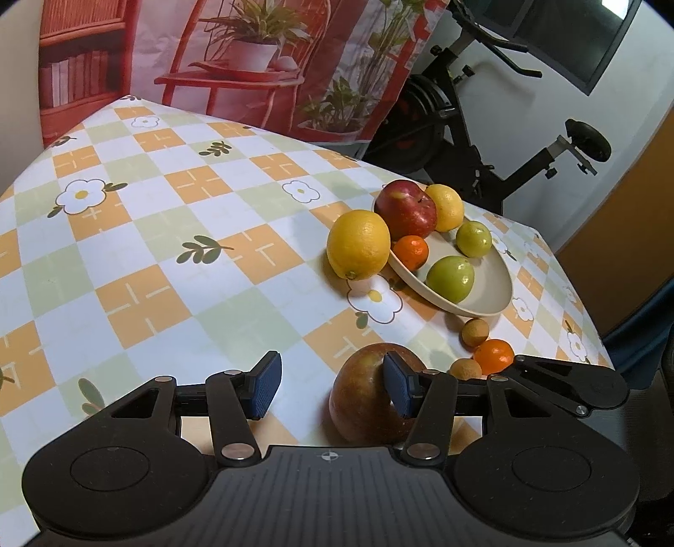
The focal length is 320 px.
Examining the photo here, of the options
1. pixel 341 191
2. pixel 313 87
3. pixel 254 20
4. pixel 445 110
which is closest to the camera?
pixel 341 191

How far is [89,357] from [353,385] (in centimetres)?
16.4

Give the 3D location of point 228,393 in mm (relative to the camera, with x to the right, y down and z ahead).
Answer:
(-31, 33, 88)

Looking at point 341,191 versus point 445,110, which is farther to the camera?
point 445,110

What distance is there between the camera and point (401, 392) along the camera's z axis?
11.1 centimetres

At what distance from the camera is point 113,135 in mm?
294

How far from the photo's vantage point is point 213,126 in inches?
14.96

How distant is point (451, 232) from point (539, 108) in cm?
122.7

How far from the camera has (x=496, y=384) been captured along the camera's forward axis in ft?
0.289

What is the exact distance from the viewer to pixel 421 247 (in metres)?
0.294

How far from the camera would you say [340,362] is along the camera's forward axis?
22.5 centimetres

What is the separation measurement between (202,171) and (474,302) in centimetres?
33.1

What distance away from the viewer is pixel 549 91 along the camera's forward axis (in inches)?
37.28

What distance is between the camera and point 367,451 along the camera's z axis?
0.203 ft

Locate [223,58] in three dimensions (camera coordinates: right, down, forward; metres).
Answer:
(-0.259, -0.551, 0.590)

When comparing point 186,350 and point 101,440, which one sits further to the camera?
point 186,350

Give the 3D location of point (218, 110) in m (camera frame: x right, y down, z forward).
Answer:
(-0.298, -0.465, 0.712)

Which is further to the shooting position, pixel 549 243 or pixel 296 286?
pixel 549 243

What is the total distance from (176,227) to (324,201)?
16.8 centimetres

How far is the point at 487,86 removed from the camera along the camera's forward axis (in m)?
1.146

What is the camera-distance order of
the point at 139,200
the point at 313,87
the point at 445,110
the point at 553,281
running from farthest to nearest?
the point at 445,110 > the point at 313,87 > the point at 553,281 > the point at 139,200

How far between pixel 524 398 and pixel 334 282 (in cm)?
20.8

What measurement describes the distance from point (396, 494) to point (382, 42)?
3.916ft
